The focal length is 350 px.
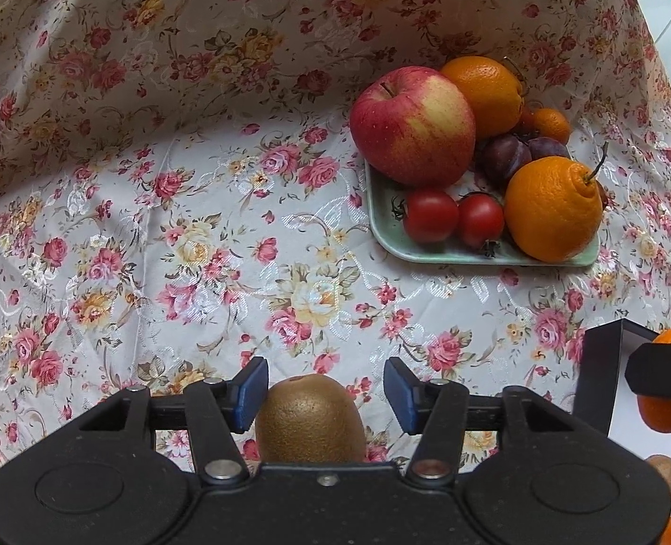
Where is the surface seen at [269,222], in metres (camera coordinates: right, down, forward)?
(-0.041, -0.031, 0.215)

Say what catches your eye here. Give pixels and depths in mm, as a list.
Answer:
- desk [146, 240]: 200 mm
- green tray [389, 240]: 208 mm

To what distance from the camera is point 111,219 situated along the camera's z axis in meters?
0.207

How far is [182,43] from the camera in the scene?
7.21 inches

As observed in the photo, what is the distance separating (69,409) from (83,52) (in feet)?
0.797

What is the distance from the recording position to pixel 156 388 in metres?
0.176

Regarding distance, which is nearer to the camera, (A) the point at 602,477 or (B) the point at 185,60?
(A) the point at 602,477

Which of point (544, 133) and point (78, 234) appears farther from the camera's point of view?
point (544, 133)

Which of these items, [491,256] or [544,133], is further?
[544,133]

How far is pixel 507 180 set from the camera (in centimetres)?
21.6

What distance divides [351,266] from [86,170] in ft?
0.738

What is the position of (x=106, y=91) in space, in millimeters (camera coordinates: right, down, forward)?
(-171, -138, 197)

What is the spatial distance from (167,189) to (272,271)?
98 millimetres

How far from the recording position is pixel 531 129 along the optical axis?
0.776 feet

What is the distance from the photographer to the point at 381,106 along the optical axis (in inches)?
6.89

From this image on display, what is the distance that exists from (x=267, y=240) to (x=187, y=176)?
0.259ft

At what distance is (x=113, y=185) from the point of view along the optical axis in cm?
21.8

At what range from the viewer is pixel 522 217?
0.188m
